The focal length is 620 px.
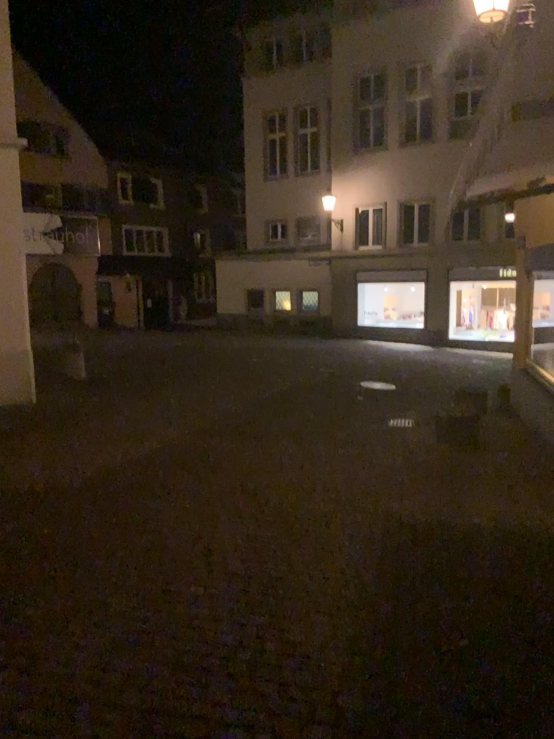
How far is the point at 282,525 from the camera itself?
437 cm

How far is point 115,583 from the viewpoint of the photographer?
3357 millimetres

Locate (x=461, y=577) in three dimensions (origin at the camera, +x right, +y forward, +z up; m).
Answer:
(1.11, 3.68, -1.29)

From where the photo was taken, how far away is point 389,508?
476 cm

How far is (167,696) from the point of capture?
2.43m

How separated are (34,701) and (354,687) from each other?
1271mm

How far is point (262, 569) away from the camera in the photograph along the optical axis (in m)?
3.68

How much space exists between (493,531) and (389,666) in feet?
6.34

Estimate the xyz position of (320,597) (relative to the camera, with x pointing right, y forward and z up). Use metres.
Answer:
(0.24, 3.36, -1.29)

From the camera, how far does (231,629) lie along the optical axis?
2.96 metres

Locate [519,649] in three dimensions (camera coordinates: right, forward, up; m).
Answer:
(1.13, 2.85, -1.34)

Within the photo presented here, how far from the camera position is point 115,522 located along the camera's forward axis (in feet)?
14.0

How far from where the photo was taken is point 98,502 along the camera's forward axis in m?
4.64

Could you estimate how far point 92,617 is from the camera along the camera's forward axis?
9.73ft
